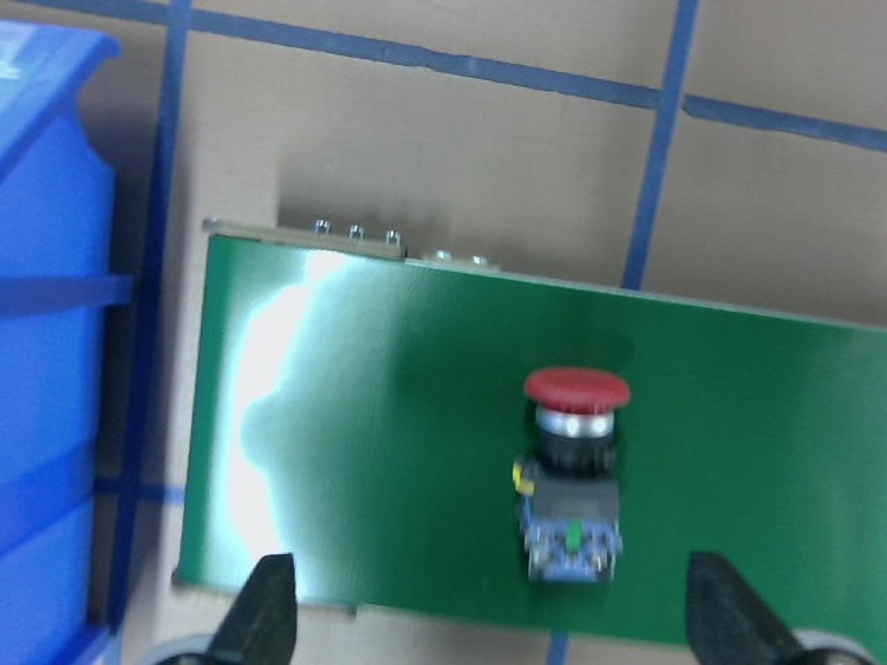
Are my finger tips less than 260 millimeters off from the red-capped button at x=580, y=391? Reply YES or NO. YES
